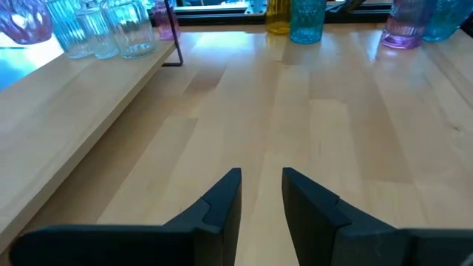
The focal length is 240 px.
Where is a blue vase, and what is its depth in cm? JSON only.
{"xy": [311, 32], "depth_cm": 44.9}
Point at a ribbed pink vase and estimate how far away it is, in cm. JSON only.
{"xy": [411, 11], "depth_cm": 37.8}
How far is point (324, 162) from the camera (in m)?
0.245
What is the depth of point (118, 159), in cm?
27.5
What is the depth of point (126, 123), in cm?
32.4
